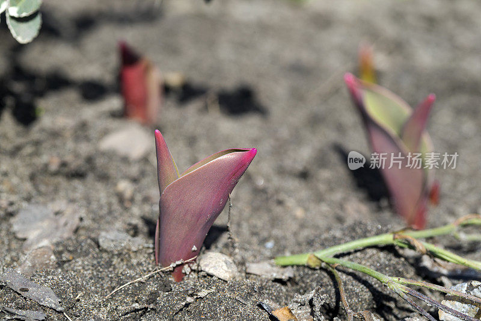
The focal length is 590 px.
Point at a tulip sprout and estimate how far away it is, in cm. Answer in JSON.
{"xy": [400, 144], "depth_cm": 32.3}
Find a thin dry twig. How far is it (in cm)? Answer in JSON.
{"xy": [151, 273], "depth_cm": 27.4}
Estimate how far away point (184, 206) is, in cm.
25.2
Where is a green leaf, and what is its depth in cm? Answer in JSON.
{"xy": [24, 27], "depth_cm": 28.3}
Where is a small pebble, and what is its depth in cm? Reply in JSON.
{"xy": [218, 265], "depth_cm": 28.2}
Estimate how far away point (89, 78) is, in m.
0.43
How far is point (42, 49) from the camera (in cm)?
44.4
